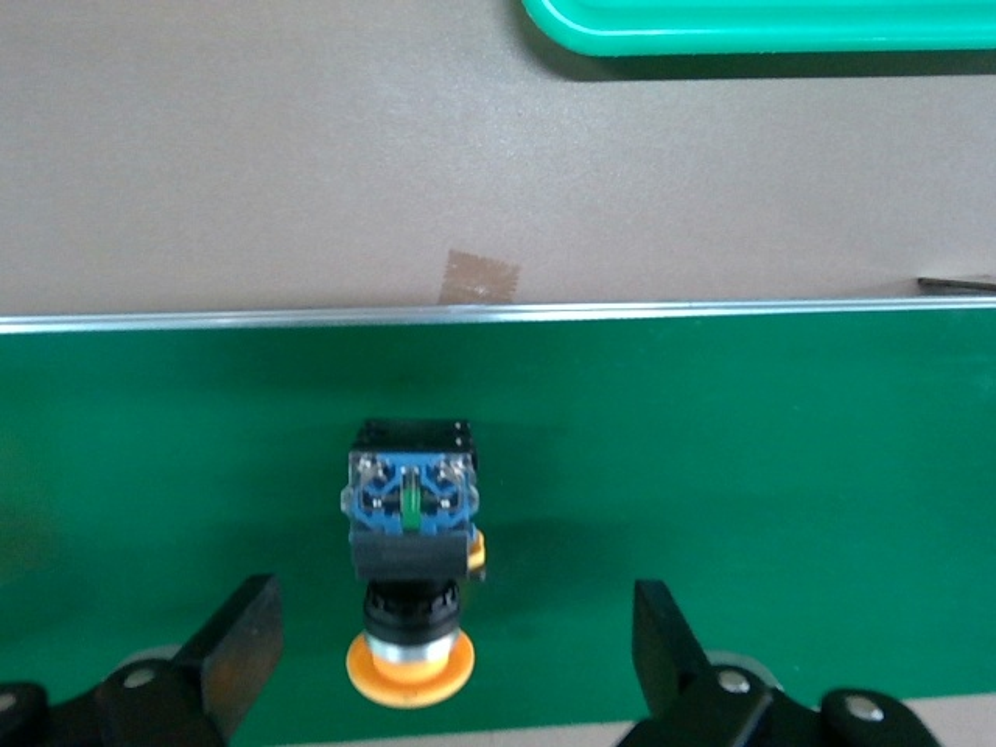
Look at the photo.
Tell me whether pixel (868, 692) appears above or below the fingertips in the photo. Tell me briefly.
Pixel (868, 692) appears below the fingertips in the photo.

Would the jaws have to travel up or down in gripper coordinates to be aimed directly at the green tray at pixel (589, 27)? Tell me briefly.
It's up.

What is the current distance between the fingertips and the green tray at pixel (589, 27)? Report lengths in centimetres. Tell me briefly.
It's 18.6 centimetres.

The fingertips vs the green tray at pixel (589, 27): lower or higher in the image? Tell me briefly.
The fingertips are lower in the image.

